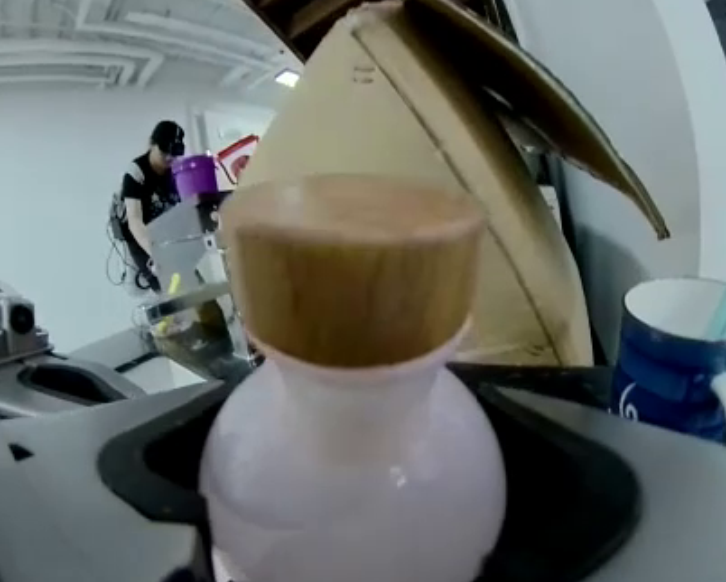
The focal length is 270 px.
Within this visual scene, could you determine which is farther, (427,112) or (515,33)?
(515,33)

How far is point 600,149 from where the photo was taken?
124mm

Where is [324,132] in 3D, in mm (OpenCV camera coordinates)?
(-31, -125, 193)

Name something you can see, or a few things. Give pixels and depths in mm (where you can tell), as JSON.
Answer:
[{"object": "blue ceramic mug", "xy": [687, 356]}, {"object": "bottle", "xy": [351, 483], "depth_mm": 66}]

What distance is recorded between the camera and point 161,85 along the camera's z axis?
5.518 feet

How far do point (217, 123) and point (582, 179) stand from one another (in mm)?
2942

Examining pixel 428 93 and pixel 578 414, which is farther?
pixel 428 93

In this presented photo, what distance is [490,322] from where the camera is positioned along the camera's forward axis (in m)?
0.22

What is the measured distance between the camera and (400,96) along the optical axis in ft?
0.50

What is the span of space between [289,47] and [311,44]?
16.3 centimetres

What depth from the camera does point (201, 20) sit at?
47.88 inches

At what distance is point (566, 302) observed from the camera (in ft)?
0.67

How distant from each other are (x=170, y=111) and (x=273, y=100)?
128.7cm

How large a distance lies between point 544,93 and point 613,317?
0.98 meters

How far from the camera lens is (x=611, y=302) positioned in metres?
0.75

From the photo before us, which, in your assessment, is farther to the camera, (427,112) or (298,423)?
(427,112)

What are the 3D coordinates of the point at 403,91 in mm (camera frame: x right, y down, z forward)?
(27, -129, 149)

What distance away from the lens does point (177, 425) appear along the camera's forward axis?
6.7 centimetres
